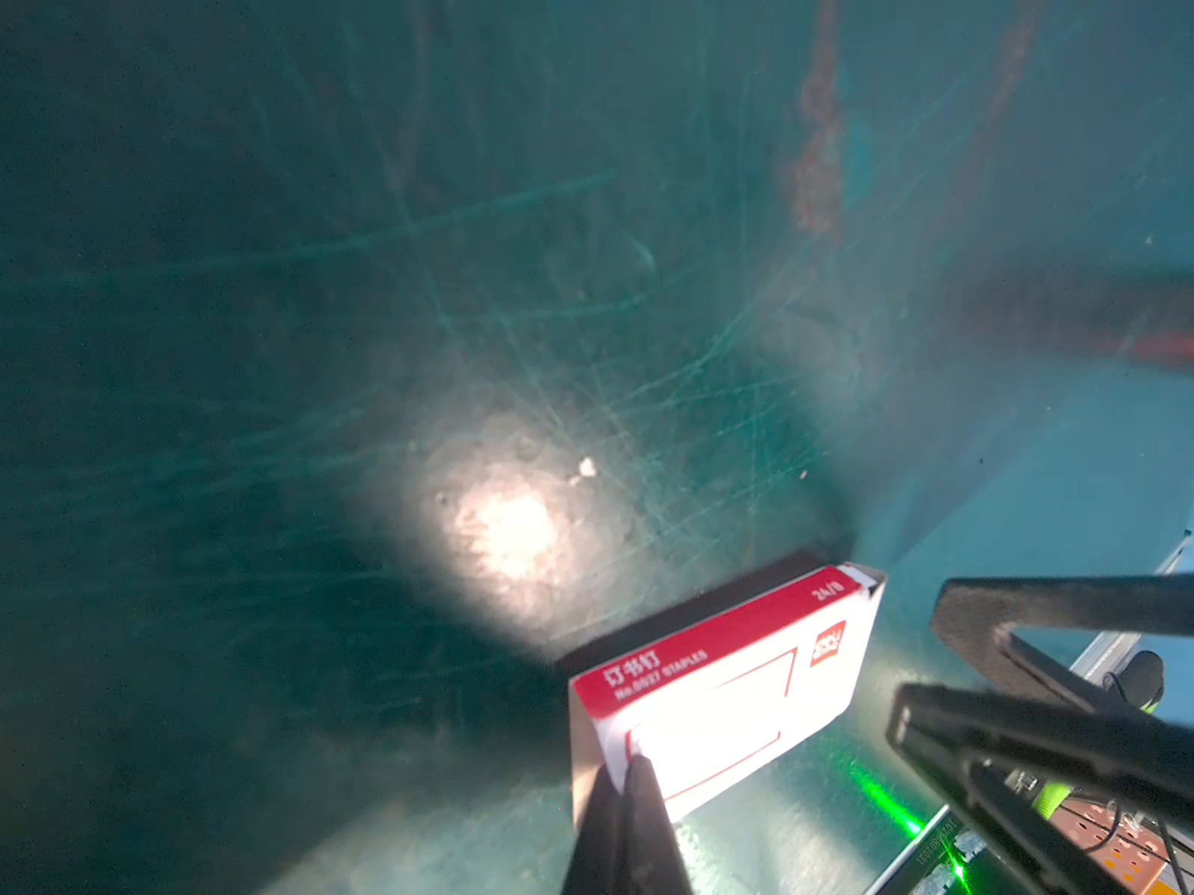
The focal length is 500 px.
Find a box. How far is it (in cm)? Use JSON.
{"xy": [705, 700], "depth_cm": 9.5}
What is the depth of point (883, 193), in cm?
8.1
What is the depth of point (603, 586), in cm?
8.3
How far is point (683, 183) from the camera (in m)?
0.06
